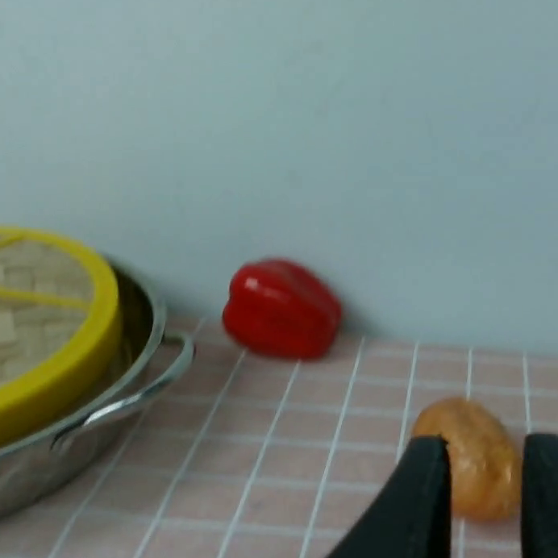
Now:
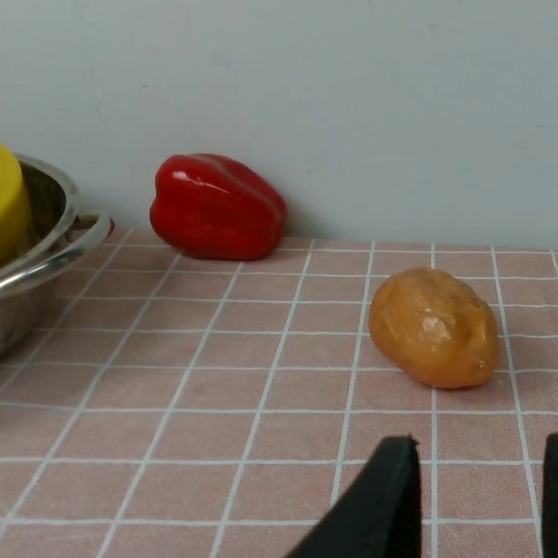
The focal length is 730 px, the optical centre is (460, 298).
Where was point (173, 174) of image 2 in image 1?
[246, 282]
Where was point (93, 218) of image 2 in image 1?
[178, 340]
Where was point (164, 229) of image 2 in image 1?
[234, 329]
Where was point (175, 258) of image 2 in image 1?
[241, 354]
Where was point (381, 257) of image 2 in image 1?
[422, 362]
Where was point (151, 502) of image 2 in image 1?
out of view
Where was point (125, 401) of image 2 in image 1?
[195, 512]
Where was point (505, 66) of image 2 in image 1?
[545, 203]
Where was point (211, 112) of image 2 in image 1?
[279, 226]
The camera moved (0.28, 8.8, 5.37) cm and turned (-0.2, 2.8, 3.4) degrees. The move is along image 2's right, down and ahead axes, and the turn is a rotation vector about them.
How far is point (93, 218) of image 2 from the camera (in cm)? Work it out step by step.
In image 1: (178, 340)
Lens distortion: small
Without the rotation = (178, 340) rotated by (0.2, -2.8, -3.4) degrees = (139, 356)
Shift in y = 356 − 218 = 138 px
Pixels from centre = 356 − 298 = 58 px
Depth = (focal length × move down − pixels from centre × move ahead) / shift = (730 × 8.8 − 58 × 5.37) / 138 = (6424 − 311.46) / 138 = 6112.54 / 138 = 44.3 cm
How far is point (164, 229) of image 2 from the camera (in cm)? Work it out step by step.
In image 1: (234, 329)
Lens distortion: small
Without the rotation = (234, 329) rotated by (0.2, -2.8, -3.4) degrees = (197, 342)
Shift in y = 342 − 229 = 113 px
Pixels from centre = 342 − 298 = 44 px
Depth = (focal length × move down − pixels from centre × move ahead) / shift = (730 × 8.8 − 44 × 5.37) / 113 = (6424 − 236.28) / 113 = 6187.72 / 113 = 54.8 cm
